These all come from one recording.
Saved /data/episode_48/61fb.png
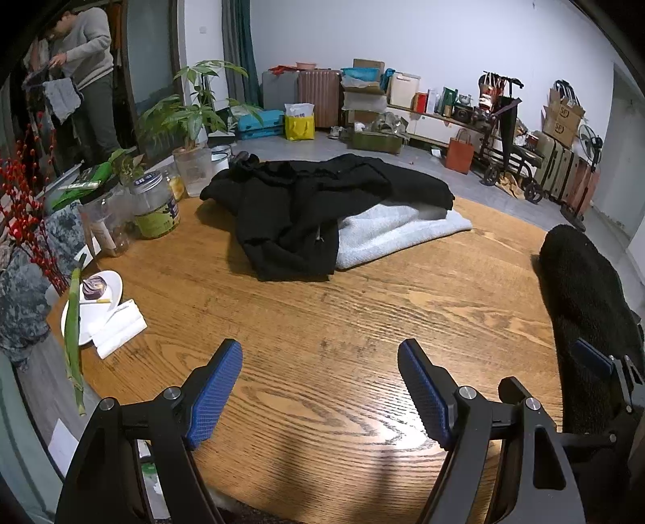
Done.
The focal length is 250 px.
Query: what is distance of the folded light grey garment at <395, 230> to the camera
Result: 17.7 in
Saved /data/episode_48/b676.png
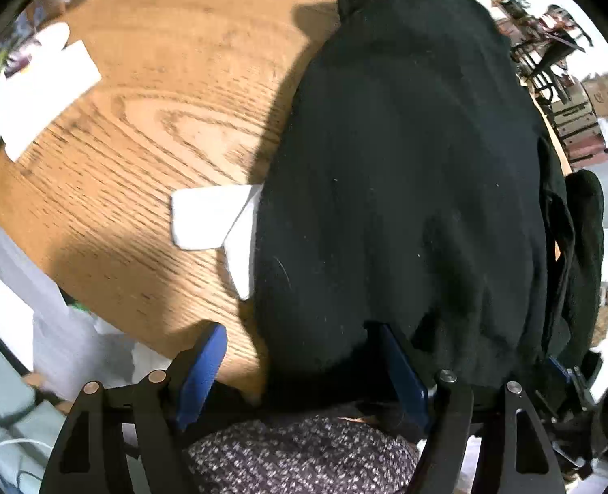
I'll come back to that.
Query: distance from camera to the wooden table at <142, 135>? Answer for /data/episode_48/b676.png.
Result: 3.8 in
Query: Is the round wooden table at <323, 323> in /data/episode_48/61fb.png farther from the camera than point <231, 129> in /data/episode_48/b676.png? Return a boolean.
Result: true
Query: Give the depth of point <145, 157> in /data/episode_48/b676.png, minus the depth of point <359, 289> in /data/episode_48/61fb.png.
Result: -10.9 in
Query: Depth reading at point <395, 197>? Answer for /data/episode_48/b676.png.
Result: 4.3 in
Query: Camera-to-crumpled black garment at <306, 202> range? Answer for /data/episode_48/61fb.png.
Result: 14.8 in
